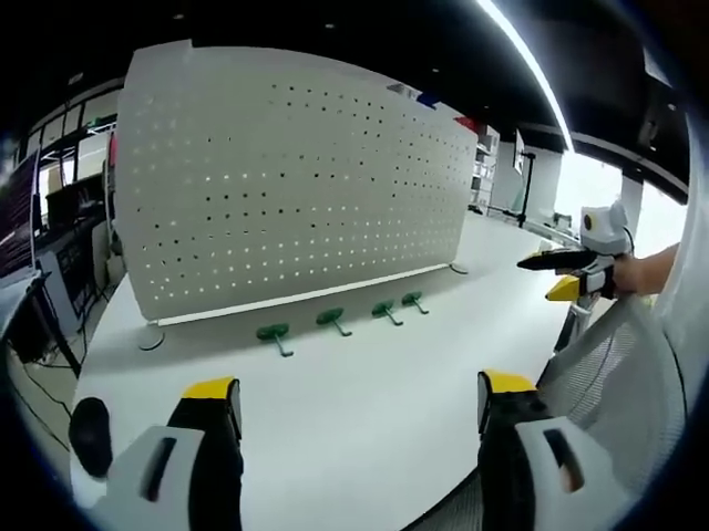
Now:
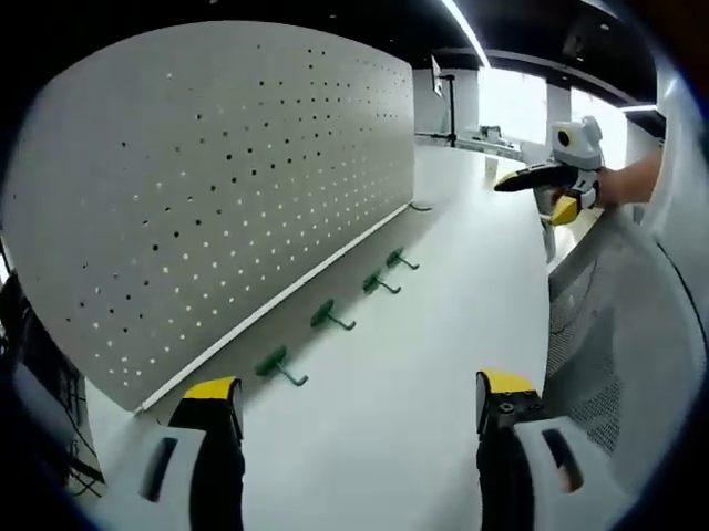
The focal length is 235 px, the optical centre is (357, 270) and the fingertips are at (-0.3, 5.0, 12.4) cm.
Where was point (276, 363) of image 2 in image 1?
[275, 335]
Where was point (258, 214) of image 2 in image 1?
[309, 224]
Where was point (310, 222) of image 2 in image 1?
[349, 247]
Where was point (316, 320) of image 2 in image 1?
[322, 319]
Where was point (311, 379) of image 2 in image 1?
[296, 356]
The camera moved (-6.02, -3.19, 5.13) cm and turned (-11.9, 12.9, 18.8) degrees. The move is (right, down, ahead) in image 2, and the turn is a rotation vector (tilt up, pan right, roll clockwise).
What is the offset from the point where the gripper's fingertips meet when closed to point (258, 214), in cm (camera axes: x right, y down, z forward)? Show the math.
Same point in image 1: (309, 224)
Lens distortion: too large to triangulate
Depth ≈ 25.0 cm
Right of the camera ≈ -11.5 cm
Down from the camera ≈ -6.6 cm
Offset = (right, down, depth) - fingertips = (-11.5, -6.6, 25.0) - (-0.3, 5.0, 12.4) = (-11.2, -11.6, 12.6) cm
Would the fingertips close on that exact spot? no
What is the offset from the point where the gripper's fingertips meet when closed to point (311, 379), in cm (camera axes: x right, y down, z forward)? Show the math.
Same point in image 1: (296, 356)
Lens distortion: small
With the camera's turn undone = (296, 356) rotated by (11.9, -12.9, -18.8) degrees = (266, 332)
Shift in y = 332 - 379 = -47 px
Pixels from centre = 332 - 270 = 62 px
Depth = (focal length * move down - pixels from centre * move ahead) / shift = (235 * (-3.19) - 62 * 5.13) / (-47) = (-749.65 - 318.06) / (-47) = -1067.71 / (-47) = 22.7 cm
Right of the camera ≈ -4.9 cm
Down from the camera ≈ 11.6 cm
Offset = (right, down, depth) - fingertips = (-4.9, 11.6, 22.7) - (-0.3, 5.0, 12.4) = (-4.6, 6.6, 10.3) cm
Would the fingertips close on that exact spot? no
